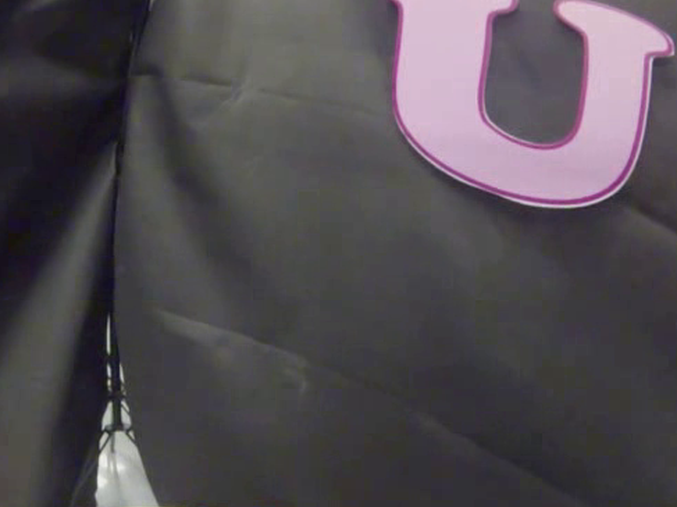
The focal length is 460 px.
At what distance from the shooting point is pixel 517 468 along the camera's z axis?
1.615 ft

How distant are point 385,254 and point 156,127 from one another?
0.372 metres

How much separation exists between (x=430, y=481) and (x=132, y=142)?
70.6cm

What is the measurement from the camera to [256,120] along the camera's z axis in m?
0.540

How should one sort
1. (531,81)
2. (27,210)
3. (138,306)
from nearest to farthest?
1. (531,81)
2. (27,210)
3. (138,306)

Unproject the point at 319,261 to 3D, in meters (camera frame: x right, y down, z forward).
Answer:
(-0.024, 0.012, 0.558)

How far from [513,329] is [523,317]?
0.067ft

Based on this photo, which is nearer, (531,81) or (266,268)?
(531,81)

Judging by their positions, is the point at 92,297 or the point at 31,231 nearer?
the point at 31,231

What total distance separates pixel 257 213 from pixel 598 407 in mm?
499

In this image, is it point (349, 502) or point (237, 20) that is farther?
point (349, 502)

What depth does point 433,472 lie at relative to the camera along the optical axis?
54.9 centimetres

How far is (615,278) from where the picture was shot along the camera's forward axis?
1.325 feet

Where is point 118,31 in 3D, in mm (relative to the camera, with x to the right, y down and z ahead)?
(-282, -392, 522)

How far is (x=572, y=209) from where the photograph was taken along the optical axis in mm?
416

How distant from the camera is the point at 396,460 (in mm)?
569

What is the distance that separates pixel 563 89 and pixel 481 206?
17.8 cm

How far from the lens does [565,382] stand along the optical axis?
1.472ft

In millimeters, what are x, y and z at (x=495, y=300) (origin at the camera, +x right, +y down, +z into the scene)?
(178, 51, 478)

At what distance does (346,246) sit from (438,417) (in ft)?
0.895

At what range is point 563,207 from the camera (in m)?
0.417

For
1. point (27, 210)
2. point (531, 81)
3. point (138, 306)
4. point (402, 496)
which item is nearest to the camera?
point (531, 81)

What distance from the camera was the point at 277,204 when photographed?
1.832 feet
